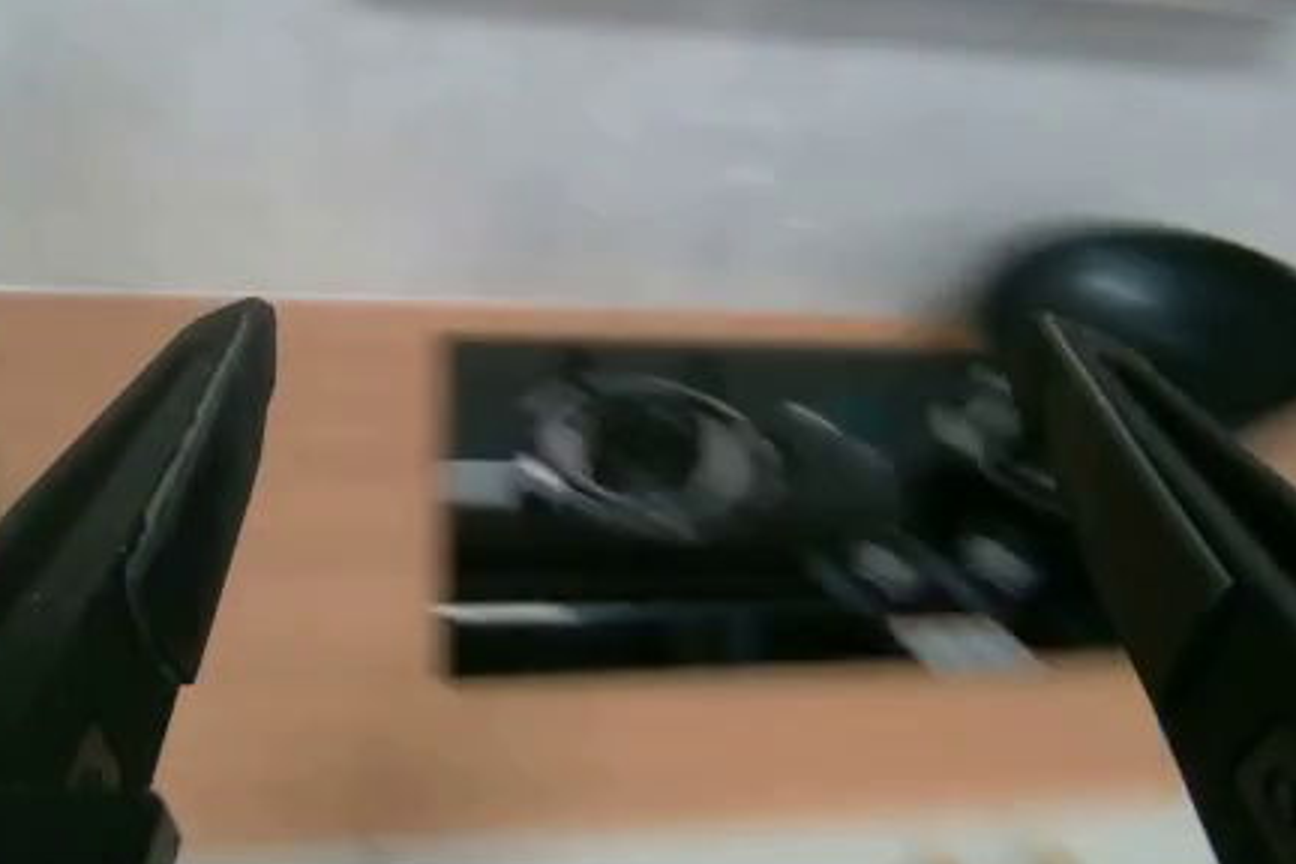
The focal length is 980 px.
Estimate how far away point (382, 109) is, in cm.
82.8
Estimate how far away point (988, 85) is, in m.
0.881
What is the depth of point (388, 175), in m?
0.865
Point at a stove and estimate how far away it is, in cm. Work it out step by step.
Location: (718, 508)
Opposite edges: (445, 508), (1027, 508)
Size in the image = 1027 − 445 = 582 px
Real size ≈ 44.4 cm
Distance = focal length × real size / size in the image = 980 × 44.4 / 582 = 74.8 cm
